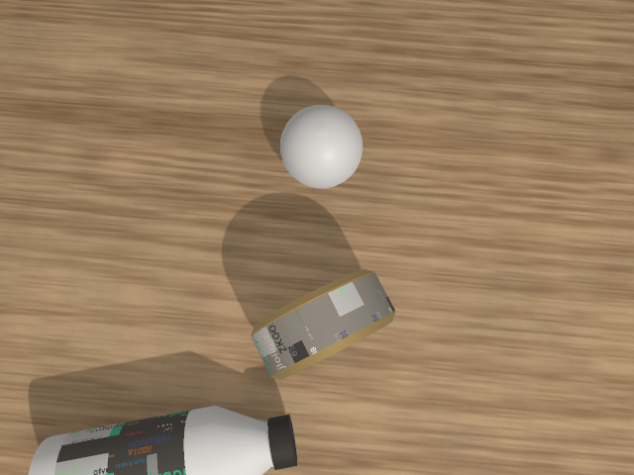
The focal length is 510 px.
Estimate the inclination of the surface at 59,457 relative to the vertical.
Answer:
approximately 51 deg
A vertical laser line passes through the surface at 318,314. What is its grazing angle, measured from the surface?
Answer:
approximately 89 deg
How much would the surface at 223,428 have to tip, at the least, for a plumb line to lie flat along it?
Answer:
approximately 41 deg
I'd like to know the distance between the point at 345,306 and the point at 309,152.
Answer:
approximately 106 millimeters
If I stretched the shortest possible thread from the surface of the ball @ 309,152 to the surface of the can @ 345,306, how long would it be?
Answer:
approximately 63 millimeters
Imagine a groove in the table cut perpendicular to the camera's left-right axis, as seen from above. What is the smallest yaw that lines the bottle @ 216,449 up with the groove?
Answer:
approximately 79 deg
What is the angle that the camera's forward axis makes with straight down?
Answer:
approximately 12 deg
